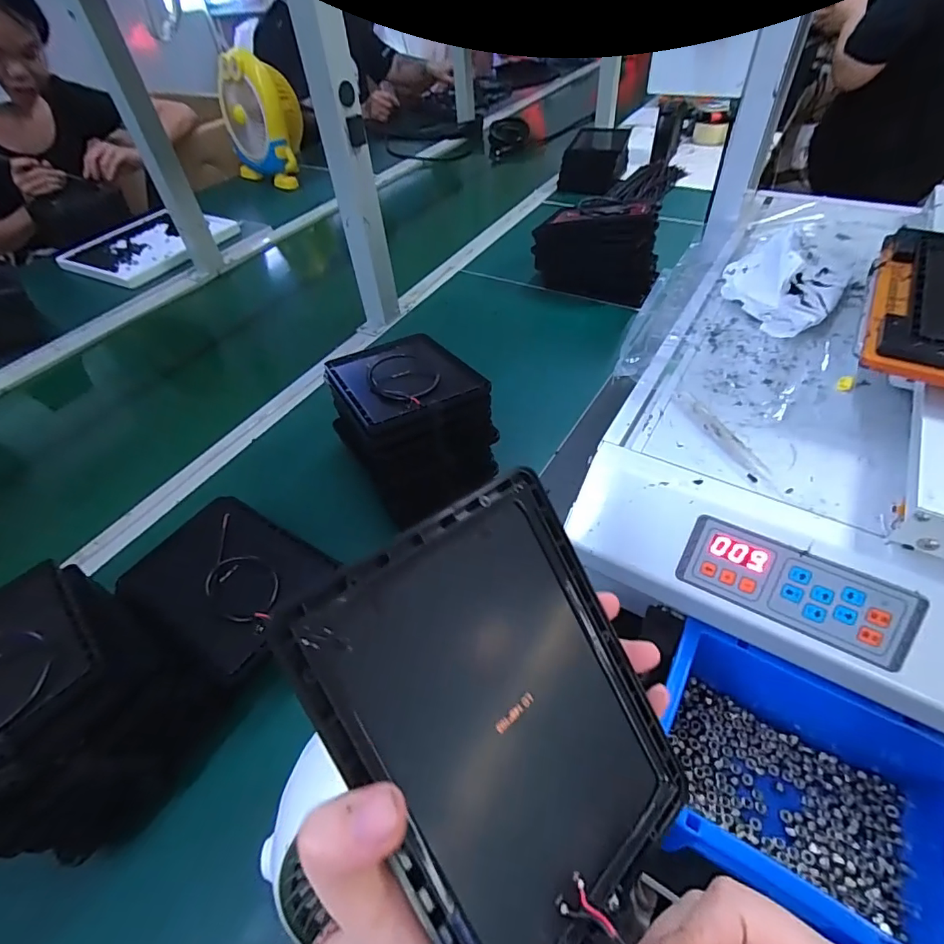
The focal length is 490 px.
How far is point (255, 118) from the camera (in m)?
1.187
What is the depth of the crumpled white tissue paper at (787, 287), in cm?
42.5
